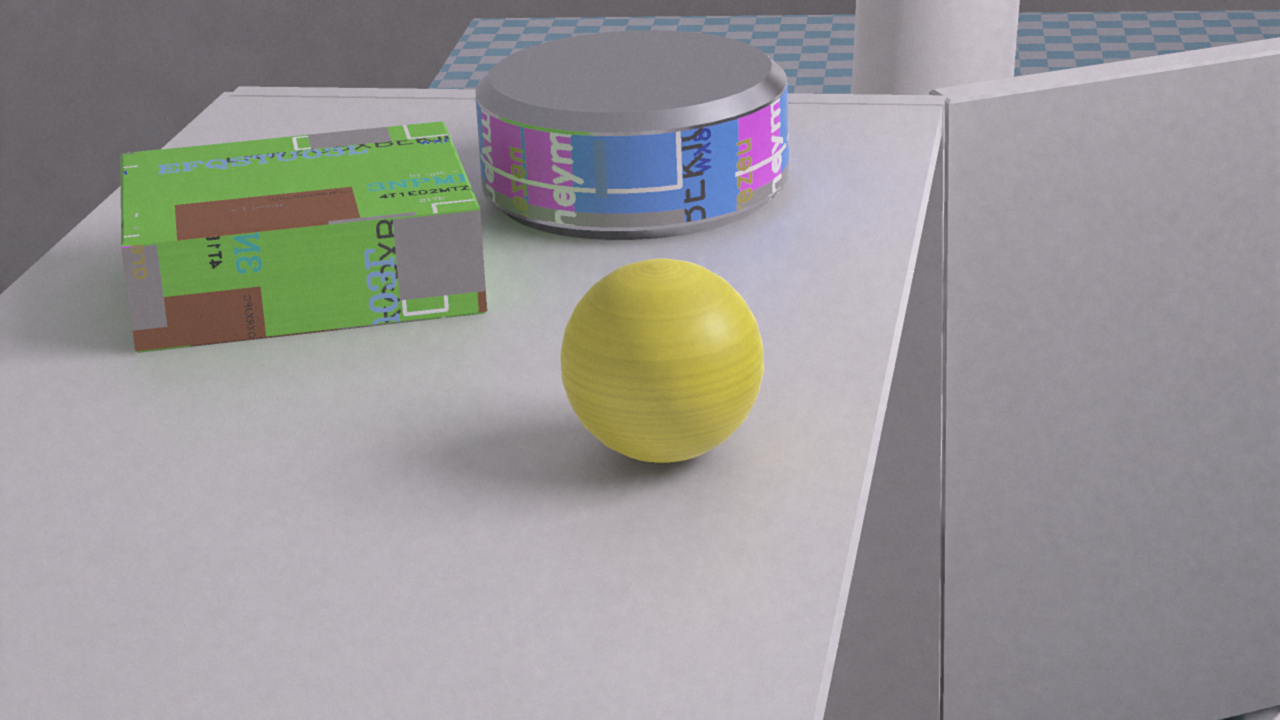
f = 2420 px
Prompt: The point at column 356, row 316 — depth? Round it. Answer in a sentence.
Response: The point at column 356, row 316 sits 59 cm from the camera.

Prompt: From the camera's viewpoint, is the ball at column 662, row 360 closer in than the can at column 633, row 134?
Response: Yes.

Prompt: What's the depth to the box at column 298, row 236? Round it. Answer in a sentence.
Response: From where the picture was taken, the box at column 298, row 236 is about 58 cm away.

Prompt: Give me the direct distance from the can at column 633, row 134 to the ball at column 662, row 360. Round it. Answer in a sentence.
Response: The straight-line distance between the can at column 633, row 134 and the ball at column 662, row 360 is 15 cm.

